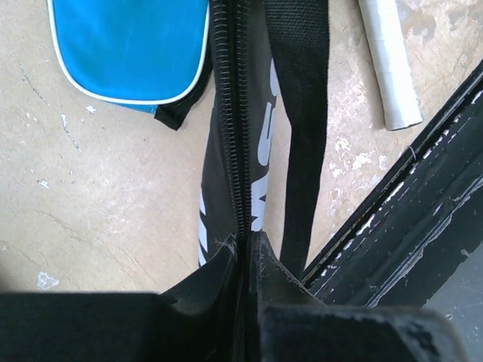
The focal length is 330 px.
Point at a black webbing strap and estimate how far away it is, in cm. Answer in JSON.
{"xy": [302, 72], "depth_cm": 16.4}
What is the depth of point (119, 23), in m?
0.23
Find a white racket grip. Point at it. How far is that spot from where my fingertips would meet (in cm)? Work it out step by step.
Where the fingertips would meet: at (251, 239), depth ~ 14.8 cm
White racket grip: at (402, 112), depth ~ 26.5 cm
Ahead = object depth - fingertip depth = 26.5 - 14.8 = 11.7 cm
Right of the fingertips ~ 11.8 cm
Down from the fingertips ~ -8.4 cm
Distance = sqrt(ahead**2 + right**2 + down**2) = sqrt(11.7**2 + 11.8**2 + (-8.4)**2) = 18.6 cm
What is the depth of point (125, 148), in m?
0.26
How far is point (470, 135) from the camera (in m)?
0.30
